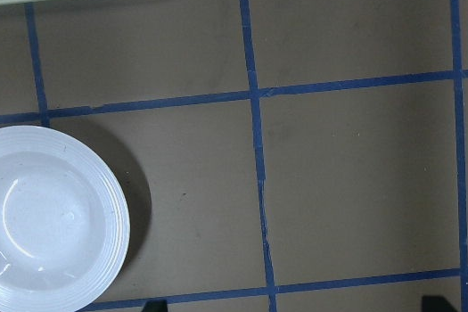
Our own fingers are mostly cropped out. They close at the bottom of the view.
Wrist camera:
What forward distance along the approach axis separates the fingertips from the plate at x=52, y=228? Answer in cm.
32.5 centimeters
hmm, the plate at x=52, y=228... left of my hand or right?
left
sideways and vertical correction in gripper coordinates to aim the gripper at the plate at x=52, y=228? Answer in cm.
26.1 centimeters to the left, 6.3 centimeters down
